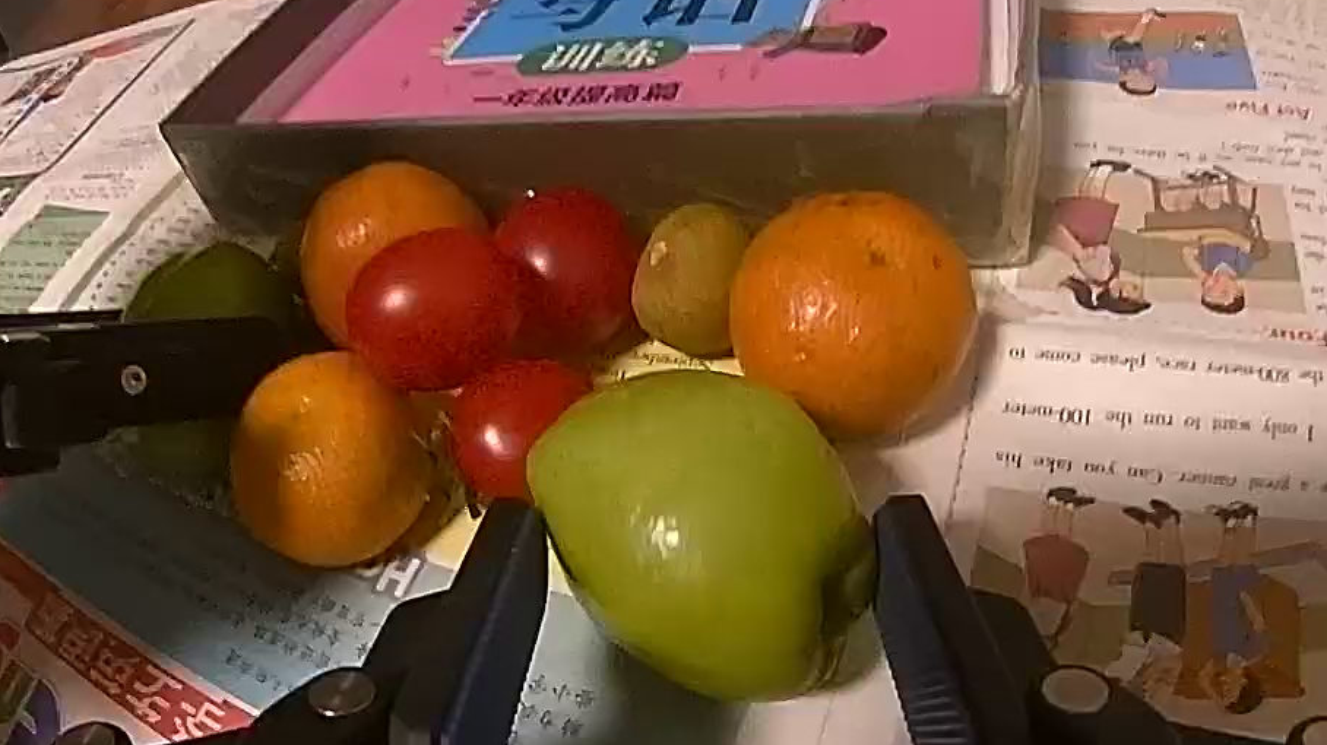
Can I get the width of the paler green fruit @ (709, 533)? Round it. Just about 0.04 meters.
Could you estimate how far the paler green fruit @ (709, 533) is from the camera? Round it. About 0.11 meters from the camera.
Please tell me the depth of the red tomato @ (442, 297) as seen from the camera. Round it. Around 0.14 meters.
